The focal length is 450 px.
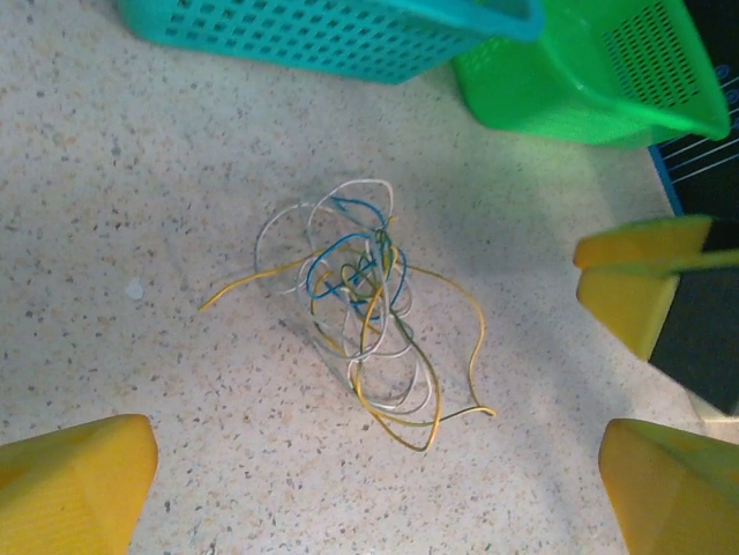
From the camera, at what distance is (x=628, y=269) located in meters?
0.17

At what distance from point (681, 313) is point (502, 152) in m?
0.28

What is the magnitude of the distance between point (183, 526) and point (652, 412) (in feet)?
1.35

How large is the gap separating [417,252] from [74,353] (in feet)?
0.67

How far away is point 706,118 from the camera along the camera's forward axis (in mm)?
498

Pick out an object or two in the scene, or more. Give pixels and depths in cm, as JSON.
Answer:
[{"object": "teal basket", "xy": [346, 35], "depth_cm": 25.4}]

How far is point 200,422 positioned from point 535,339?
0.26 metres

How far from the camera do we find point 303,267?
256 millimetres

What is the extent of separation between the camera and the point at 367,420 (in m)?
0.25

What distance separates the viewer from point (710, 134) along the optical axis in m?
0.45

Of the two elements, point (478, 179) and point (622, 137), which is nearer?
point (478, 179)

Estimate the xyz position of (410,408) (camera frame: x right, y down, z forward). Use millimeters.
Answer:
(25, 79, 268)

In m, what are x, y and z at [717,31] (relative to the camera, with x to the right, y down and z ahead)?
(0.456, -0.320, 0.584)

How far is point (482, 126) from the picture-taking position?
39.8 cm

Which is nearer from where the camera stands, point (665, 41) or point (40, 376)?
point (40, 376)

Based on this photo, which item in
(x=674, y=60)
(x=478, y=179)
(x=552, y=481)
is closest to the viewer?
(x=552, y=481)

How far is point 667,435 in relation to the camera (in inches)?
3.16

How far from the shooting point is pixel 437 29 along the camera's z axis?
261 mm
